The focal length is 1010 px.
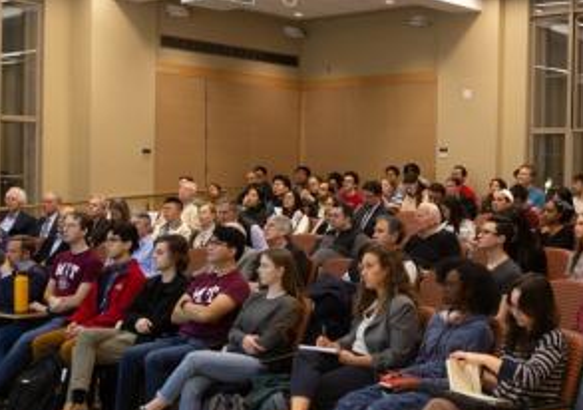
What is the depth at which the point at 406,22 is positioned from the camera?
15.3 metres

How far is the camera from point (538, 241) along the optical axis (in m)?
7.01

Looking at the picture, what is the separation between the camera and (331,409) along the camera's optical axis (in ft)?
16.8

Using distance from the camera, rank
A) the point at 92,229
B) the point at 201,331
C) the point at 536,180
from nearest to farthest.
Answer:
the point at 201,331 < the point at 92,229 < the point at 536,180

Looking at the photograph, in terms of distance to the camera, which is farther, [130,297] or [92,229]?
[92,229]

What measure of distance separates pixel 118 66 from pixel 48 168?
1695 millimetres

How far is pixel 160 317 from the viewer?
21.0 feet

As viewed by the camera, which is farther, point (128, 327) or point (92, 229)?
point (92, 229)

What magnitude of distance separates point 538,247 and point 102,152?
8940 millimetres

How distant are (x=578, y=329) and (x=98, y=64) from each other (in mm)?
10446

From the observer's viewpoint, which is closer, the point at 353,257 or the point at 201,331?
the point at 201,331

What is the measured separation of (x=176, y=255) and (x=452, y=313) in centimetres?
218

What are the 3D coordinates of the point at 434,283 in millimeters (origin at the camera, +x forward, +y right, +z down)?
(6300, 899, 494)

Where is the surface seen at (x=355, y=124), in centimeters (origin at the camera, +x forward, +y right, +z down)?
(1625, 103, -128)

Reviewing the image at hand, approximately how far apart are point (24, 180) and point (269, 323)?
31.5ft

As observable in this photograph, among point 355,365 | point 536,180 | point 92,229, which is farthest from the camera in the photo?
point 536,180

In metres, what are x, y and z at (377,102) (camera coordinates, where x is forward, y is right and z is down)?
(15.83, 1.34, -1.60)

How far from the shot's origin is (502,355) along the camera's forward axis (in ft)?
14.9

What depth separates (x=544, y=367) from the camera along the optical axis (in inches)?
168

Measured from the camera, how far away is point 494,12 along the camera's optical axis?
1414 cm

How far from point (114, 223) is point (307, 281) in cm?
139

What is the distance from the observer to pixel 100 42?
47.4ft

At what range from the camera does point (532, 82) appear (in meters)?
13.9
